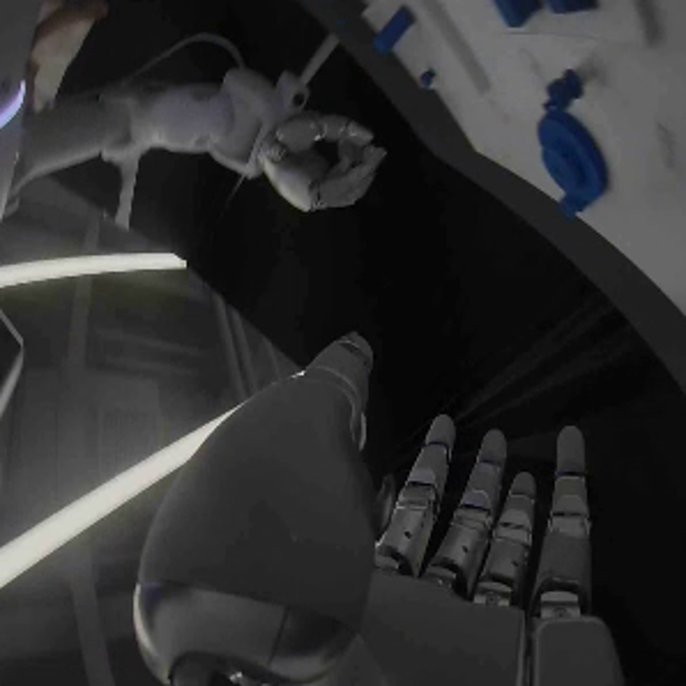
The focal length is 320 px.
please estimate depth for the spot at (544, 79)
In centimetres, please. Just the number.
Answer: 15.8
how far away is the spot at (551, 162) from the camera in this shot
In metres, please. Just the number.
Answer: 0.193
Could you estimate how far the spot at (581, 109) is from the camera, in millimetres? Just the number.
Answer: 143
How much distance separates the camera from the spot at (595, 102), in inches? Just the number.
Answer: 4.9
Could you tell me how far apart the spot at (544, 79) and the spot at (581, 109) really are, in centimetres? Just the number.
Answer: 3.2
